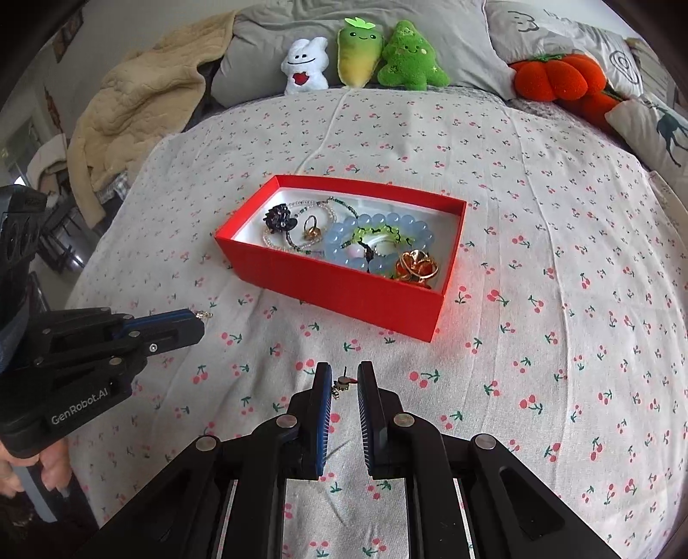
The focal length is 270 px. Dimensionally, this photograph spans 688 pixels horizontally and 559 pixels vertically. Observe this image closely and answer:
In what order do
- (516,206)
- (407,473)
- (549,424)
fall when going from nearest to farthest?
1. (407,473)
2. (549,424)
3. (516,206)

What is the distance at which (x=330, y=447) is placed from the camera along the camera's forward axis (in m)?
0.146

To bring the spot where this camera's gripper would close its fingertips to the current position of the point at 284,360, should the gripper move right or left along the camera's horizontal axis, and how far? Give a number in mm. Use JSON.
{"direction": "left", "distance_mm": 45}

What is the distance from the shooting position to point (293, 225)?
0.201 metres

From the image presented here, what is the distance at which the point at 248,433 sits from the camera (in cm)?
15.6

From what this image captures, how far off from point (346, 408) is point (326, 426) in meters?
0.082

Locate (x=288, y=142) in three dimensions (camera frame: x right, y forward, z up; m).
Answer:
(-0.091, 0.365, 0.258)

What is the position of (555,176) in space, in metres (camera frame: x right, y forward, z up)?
(0.293, 0.251, 0.176)

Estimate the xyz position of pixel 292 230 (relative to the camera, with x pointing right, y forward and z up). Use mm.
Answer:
(-43, 208, 59)

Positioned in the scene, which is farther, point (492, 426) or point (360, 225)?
point (360, 225)

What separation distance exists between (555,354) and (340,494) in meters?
0.175

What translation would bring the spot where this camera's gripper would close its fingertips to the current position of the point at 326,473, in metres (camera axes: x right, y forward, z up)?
(-0.013, 0.005, -0.066)

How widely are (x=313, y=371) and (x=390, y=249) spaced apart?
0.100 m

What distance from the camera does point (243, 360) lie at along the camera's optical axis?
189 mm

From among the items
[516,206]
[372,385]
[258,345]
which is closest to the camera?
[372,385]

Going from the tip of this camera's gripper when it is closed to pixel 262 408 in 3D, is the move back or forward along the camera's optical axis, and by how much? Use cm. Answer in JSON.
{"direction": "forward", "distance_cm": 3.7}

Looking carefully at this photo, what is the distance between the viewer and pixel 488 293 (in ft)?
0.608

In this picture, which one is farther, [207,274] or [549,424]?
[207,274]

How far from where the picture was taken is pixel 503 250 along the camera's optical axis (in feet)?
0.672

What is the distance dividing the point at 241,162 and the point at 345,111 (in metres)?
0.188

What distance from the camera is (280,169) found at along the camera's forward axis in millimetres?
316

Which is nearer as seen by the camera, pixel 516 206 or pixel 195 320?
pixel 195 320

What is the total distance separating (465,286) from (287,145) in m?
0.346

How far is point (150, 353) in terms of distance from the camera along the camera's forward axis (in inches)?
4.40

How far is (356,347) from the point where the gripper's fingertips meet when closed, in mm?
50

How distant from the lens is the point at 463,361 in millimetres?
159

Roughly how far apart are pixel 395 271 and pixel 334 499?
14.5 cm
